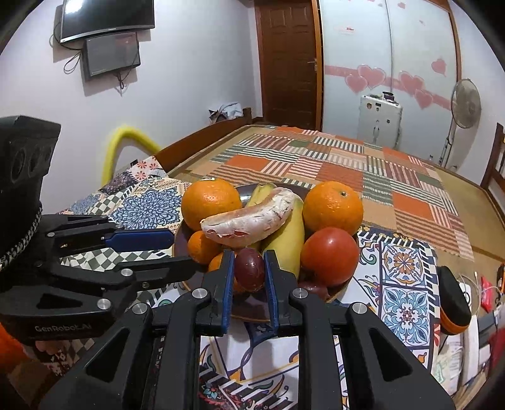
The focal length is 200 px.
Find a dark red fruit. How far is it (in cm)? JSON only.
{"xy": [249, 273], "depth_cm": 10.6}
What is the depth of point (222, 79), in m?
1.799
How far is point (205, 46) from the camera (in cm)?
140.5
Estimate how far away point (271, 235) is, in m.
0.166
